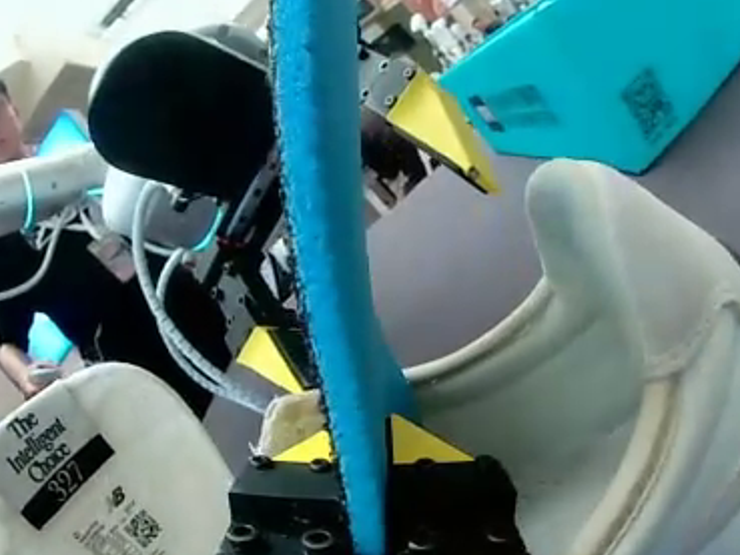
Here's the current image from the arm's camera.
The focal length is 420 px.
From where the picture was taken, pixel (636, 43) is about 225 millimeters away.
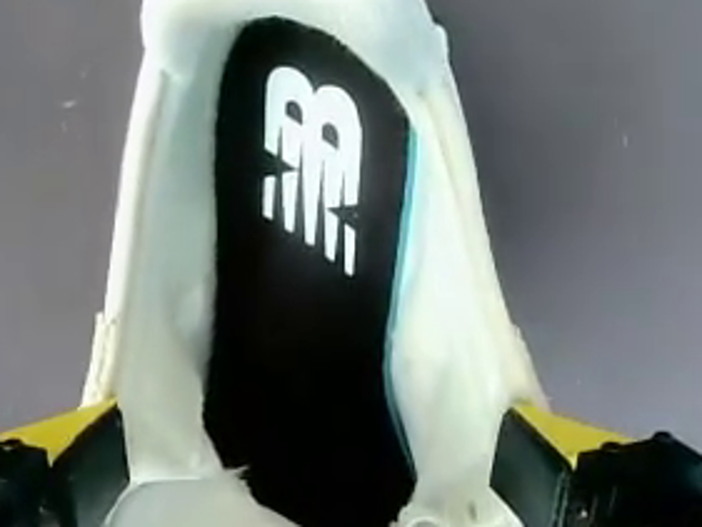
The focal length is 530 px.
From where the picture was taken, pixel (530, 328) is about 210 millimeters away.
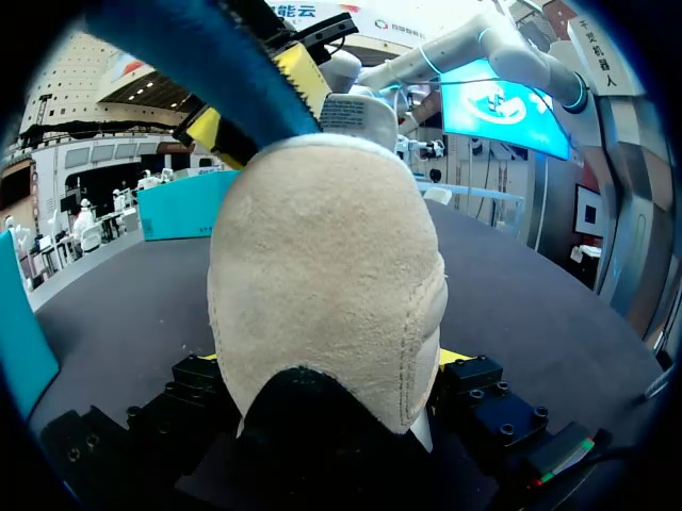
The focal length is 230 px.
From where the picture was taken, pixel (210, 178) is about 384 millimeters away.
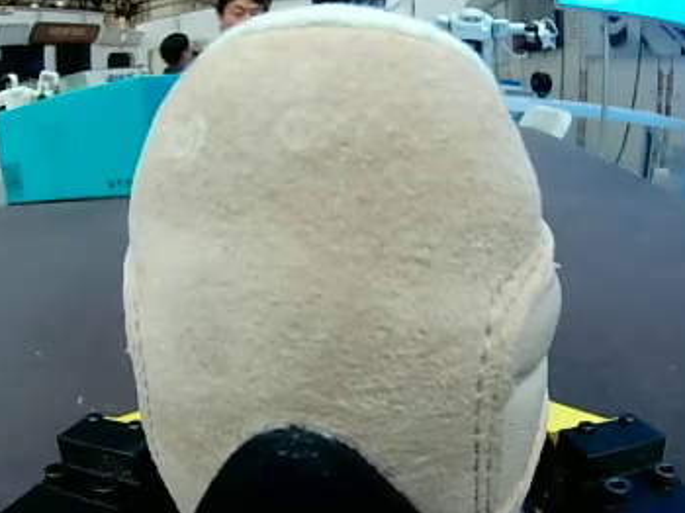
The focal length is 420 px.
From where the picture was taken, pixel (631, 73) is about 3001 millimeters away.
